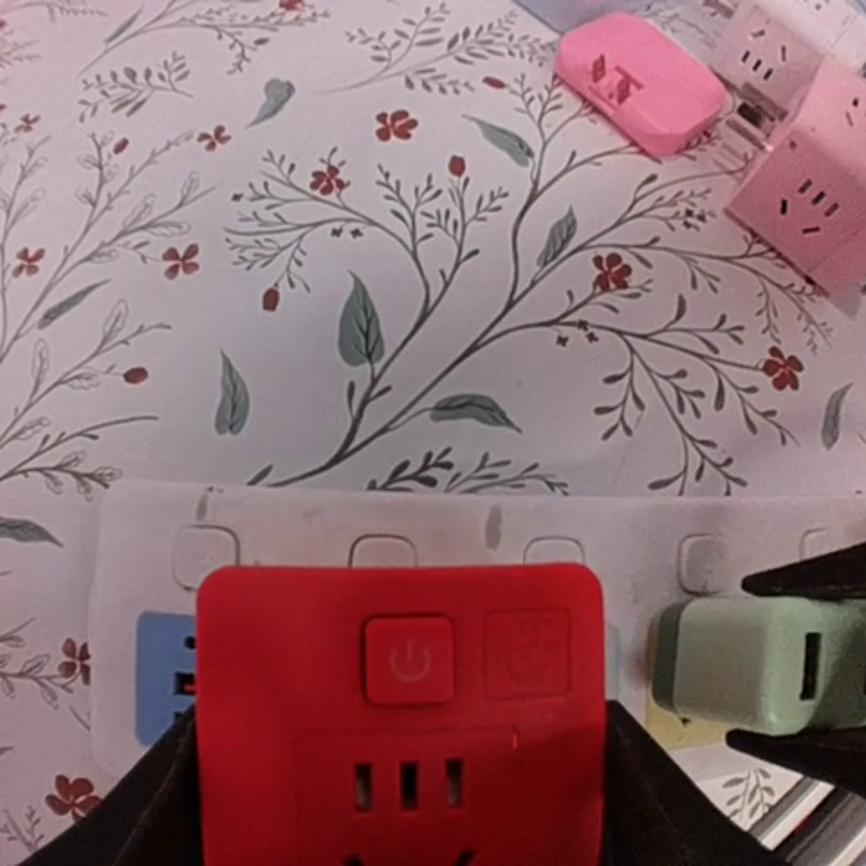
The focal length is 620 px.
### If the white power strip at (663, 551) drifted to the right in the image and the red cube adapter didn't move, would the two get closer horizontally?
no

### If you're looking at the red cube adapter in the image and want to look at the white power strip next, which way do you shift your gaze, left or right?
right

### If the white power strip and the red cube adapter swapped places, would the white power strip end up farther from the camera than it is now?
no

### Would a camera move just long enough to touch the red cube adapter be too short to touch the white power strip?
yes

